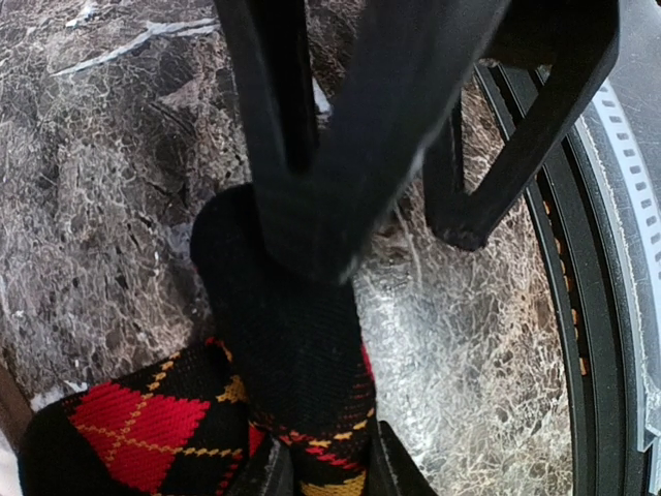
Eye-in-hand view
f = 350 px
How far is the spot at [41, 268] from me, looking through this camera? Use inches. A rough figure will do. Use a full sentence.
The spot at [41, 268] sits 4 in from the camera.
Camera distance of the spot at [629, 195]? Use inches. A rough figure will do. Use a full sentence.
From where the picture was taken, the spot at [629, 195] is about 6 in away.
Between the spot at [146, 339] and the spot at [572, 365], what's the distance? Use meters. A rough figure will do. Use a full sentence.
The distance from the spot at [146, 339] to the spot at [572, 365] is 0.17 m.
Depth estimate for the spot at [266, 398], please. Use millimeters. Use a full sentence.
The spot at [266, 398] sits 74 mm from the camera.
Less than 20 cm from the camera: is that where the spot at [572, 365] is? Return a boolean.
True
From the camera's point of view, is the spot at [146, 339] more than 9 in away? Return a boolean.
False
